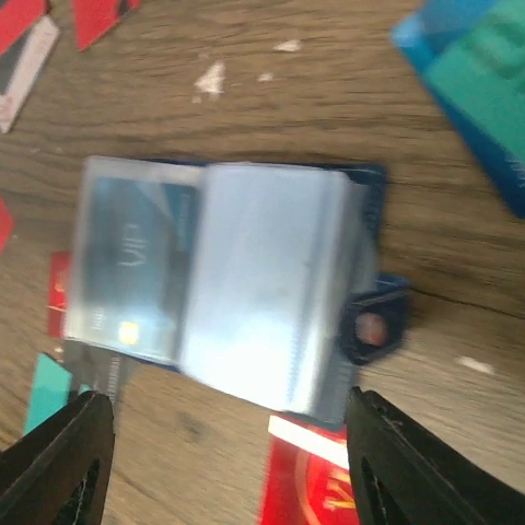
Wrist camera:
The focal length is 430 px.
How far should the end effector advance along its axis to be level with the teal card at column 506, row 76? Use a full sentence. The along-axis distance from the fingertips to the teal card at column 506, row 76 works out to 8.0 cm.
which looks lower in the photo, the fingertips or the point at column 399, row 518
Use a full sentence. The point at column 399, row 518 is lower in the photo.
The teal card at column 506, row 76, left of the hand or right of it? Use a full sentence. In the photo, the teal card at column 506, row 76 is found to the right of the gripper.
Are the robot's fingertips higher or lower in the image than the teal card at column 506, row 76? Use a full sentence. In the image, the robot's fingertips appear lower than the teal card at column 506, row 76.
